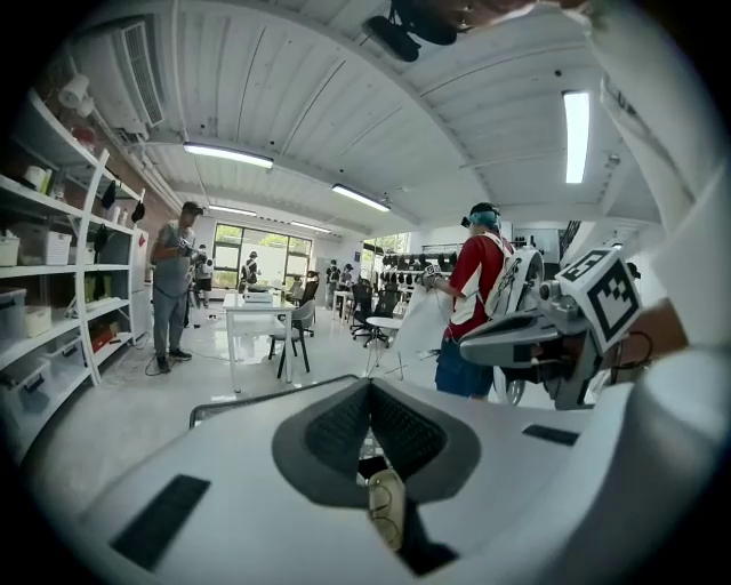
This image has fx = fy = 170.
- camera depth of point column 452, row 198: 277.6 cm
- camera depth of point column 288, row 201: 369.2 cm
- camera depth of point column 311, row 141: 177.9 cm
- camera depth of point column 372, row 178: 262.7 cm
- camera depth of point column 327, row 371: 190.8 cm
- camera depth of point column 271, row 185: 291.3 cm
